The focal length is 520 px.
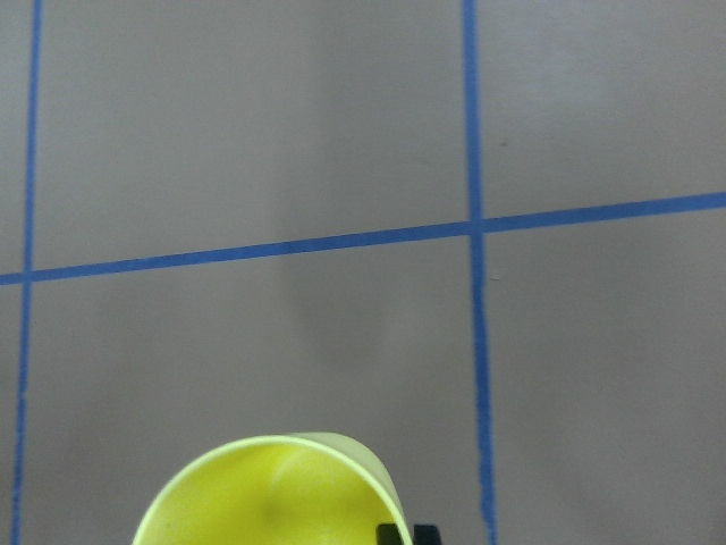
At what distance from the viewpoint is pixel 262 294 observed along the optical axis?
0.40 metres

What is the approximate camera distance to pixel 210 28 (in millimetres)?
428

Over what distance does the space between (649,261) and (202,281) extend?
0.32 m

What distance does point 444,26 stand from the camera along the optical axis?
38.9 cm

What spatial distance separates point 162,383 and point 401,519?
29.7 cm

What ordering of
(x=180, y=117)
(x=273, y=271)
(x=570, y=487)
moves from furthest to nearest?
(x=180, y=117) → (x=273, y=271) → (x=570, y=487)

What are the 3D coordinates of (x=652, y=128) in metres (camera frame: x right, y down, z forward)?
(0.196, -0.096, 0.353)

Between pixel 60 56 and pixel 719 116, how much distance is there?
51.9 cm

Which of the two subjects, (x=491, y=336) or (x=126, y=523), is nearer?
(x=491, y=336)

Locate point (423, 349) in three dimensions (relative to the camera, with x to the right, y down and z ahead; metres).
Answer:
(0.042, 0.055, 0.368)

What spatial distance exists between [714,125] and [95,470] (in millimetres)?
512

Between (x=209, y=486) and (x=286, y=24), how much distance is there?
0.36m

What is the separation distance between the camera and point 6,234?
0.45 m

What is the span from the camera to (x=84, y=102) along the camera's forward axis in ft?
1.46

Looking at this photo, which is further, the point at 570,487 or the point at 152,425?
the point at 152,425

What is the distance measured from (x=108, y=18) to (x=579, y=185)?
0.41m

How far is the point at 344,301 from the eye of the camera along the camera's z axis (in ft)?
1.25

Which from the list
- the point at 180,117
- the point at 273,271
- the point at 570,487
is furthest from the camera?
the point at 180,117

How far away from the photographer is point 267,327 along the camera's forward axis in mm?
392

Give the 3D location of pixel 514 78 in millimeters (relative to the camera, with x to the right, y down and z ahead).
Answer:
(108, -137, 375)

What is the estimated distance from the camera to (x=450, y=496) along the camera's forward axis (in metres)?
0.35

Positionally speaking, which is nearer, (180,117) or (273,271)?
(273,271)

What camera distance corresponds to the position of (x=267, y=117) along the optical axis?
0.41 m
